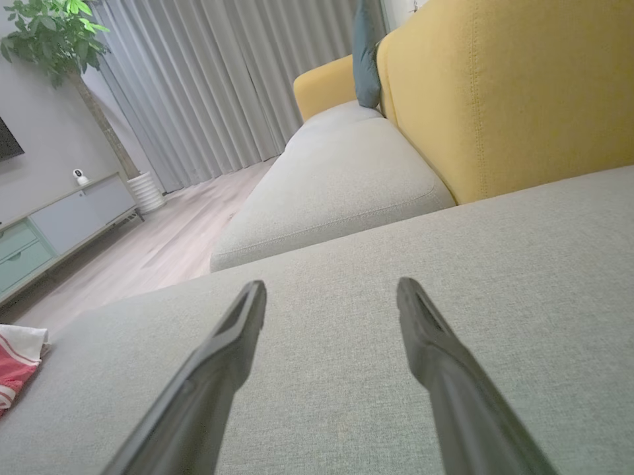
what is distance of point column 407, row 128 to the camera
46.2 in
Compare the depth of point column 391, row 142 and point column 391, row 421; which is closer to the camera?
point column 391, row 421
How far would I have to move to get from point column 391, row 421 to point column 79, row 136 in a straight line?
152.1 in
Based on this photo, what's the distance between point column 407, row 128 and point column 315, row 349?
41.9 in
